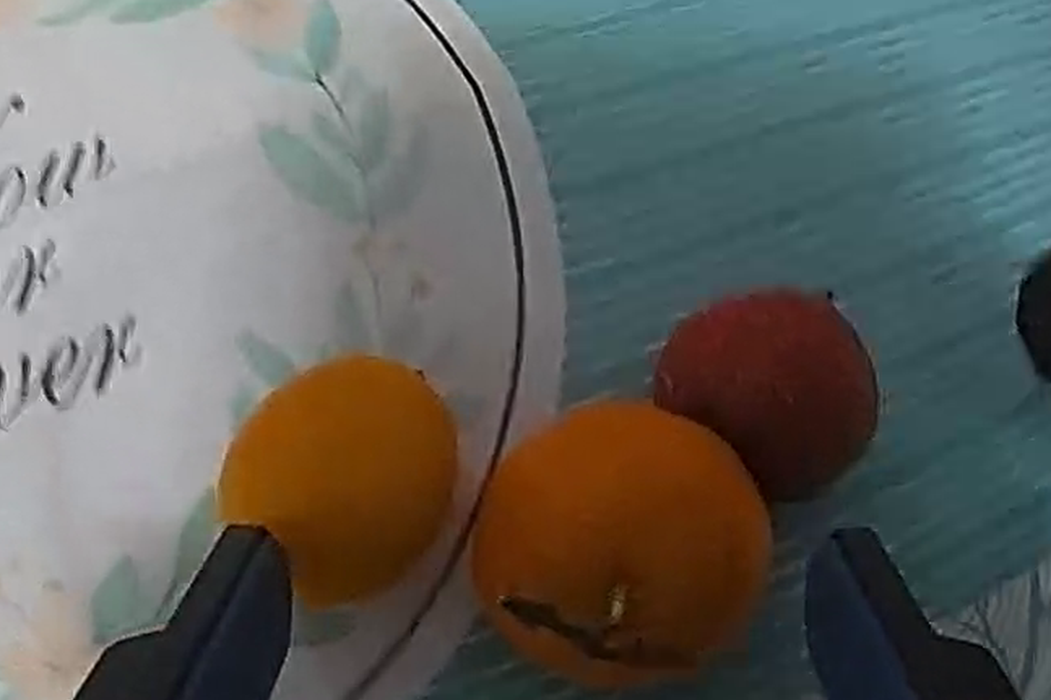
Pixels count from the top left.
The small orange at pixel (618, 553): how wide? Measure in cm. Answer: about 3.9 centimeters
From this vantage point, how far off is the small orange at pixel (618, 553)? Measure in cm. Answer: about 12.0 centimeters
